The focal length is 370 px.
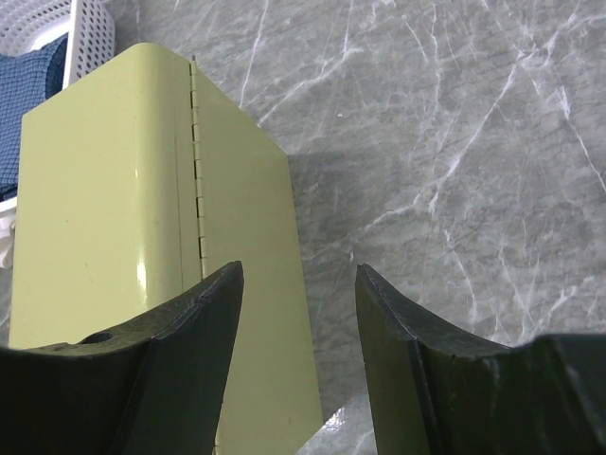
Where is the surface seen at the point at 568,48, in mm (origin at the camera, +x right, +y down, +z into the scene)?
(238, -162, 338)

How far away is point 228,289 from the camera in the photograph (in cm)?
12.5

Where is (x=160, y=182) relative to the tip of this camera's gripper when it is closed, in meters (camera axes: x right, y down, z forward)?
(-0.078, -0.042, 0.058)

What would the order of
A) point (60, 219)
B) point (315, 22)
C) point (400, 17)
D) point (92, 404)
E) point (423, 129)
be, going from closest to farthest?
point (92, 404)
point (60, 219)
point (423, 129)
point (400, 17)
point (315, 22)

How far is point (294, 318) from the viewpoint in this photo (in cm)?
32.8

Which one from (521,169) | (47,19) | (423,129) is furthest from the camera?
(47,19)

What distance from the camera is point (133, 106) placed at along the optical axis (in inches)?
8.71

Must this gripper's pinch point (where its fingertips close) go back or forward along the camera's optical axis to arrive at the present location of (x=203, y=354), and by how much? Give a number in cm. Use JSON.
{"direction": "back", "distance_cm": 5.2}

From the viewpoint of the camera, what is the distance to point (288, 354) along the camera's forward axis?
30.2cm

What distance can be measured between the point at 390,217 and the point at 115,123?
9.64 inches

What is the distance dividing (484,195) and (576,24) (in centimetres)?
18.2

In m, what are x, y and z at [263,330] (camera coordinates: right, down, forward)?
(-0.033, 0.075, 0.267)

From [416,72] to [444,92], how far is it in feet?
0.124

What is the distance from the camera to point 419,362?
6.3 centimetres

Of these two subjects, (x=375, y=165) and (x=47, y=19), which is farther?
(x=47, y=19)

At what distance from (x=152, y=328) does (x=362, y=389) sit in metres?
0.297

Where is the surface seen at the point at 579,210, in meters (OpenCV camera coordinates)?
(0.227, -0.012, 0.309)

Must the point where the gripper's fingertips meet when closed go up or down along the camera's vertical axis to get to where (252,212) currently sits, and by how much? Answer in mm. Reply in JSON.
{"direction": "up", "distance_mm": 28}

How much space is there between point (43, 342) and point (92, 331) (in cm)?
4.8

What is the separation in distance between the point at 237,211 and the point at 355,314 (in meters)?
0.162

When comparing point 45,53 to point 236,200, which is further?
point 45,53

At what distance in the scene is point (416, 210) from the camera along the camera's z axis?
354mm

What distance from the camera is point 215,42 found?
0.481 meters

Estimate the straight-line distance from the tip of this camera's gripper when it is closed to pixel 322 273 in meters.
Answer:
0.225

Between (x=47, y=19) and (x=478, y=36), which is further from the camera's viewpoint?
(x=47, y=19)

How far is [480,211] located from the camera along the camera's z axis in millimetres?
335

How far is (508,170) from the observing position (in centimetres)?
33.4
